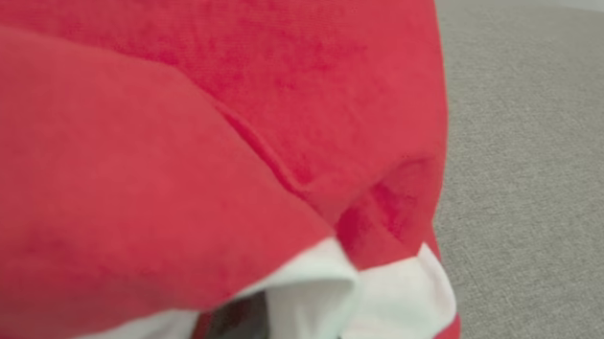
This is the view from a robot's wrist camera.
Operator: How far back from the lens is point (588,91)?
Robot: Approximately 30.3 centimeters.
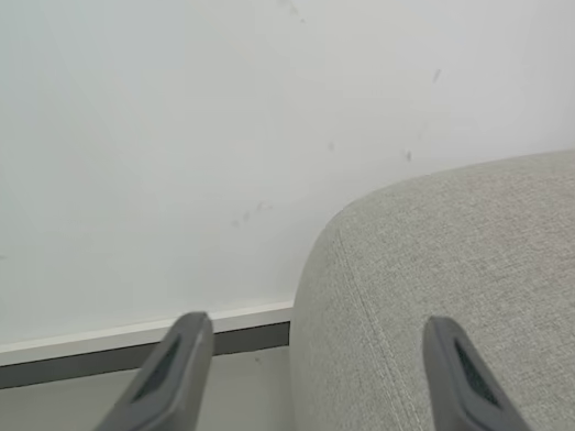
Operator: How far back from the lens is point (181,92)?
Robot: Approximately 56.8 centimeters.
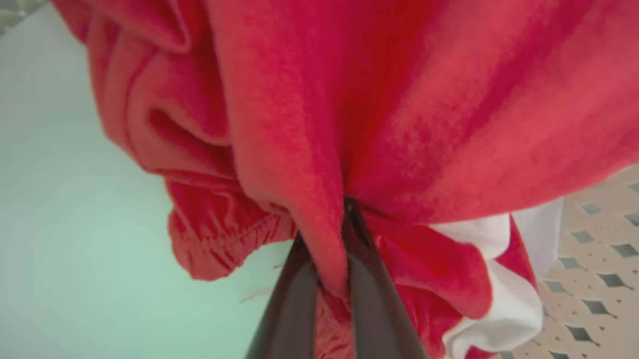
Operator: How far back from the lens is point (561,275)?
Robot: Approximately 26.1 centimeters.
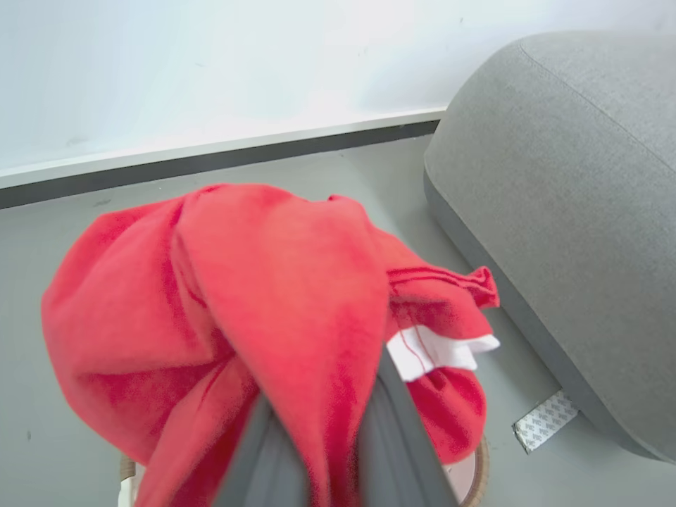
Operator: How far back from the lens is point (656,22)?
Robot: Approximately 88.8 centimeters.
